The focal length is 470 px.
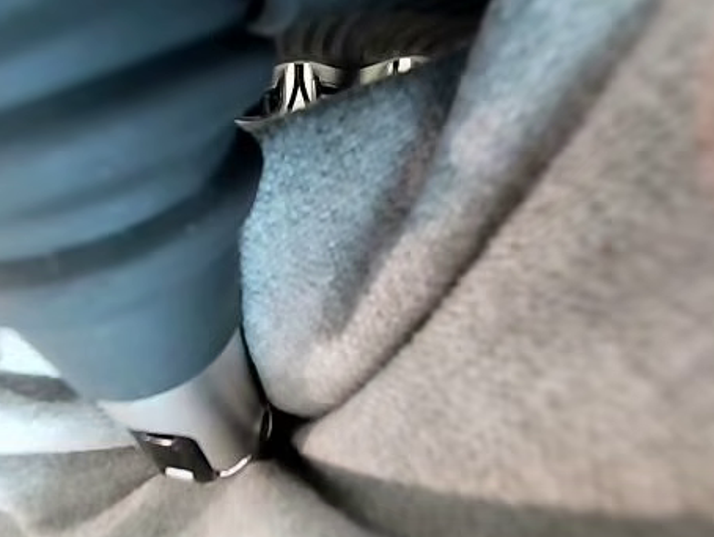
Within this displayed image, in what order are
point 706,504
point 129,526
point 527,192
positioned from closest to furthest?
1. point 706,504
2. point 527,192
3. point 129,526

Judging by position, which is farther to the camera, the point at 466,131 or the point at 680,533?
the point at 466,131

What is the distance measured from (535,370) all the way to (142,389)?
5.7 cm

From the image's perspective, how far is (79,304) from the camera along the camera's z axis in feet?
0.188

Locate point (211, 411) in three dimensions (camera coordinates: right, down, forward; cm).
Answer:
(-2.5, 2.4, 7.9)

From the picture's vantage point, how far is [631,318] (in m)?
0.049

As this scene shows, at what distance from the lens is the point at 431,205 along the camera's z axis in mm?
69

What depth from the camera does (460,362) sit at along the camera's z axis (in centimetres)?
6.4

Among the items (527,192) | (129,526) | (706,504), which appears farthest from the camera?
(129,526)

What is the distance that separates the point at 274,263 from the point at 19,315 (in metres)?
0.035

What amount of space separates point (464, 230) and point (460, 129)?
0.046 ft

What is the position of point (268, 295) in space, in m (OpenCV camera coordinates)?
(-0.014, 0.004, 0.075)

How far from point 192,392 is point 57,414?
0.028 meters

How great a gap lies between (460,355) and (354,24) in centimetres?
5.5

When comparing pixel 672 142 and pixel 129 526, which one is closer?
pixel 672 142

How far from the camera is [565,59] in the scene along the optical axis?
5.9 centimetres

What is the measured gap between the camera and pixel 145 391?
73 millimetres

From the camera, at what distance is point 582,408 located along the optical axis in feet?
0.171

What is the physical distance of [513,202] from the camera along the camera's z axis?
6.5 centimetres

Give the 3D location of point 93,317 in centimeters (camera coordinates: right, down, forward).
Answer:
(-3.5, 0.7, 6.0)

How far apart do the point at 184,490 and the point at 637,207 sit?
0.084 meters

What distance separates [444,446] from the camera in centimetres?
6.4

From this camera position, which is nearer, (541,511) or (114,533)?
(541,511)
